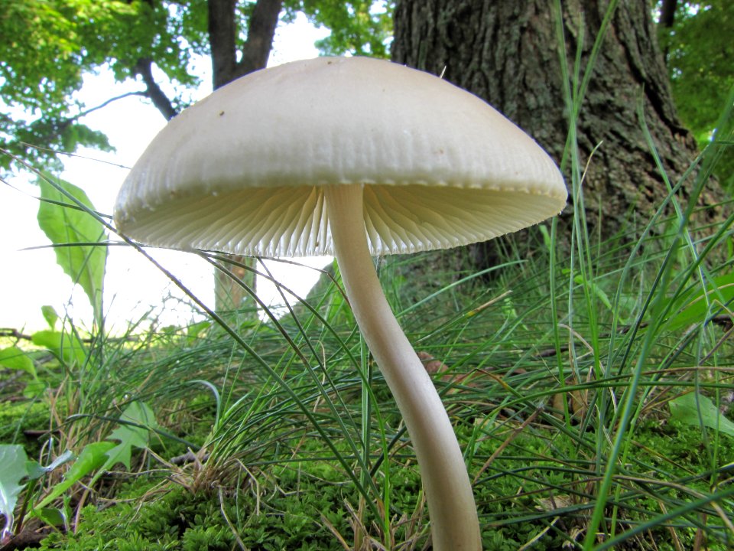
Q1. Is the broad green leaf seen at <73, 236> farther from the camera than the white mushroom cap seen at <338, 143>, or is it the other way around?
A1. The broad green leaf.

Q2. Can you estimate how long the white mushroom cap seen at <338, 143> is?
A2. About 3.4 in.

Q3. What's the distance between the white mushroom cap seen at <338, 143> and the broad green leaf seen at <73, 236>?
A3. About 7.1 in.

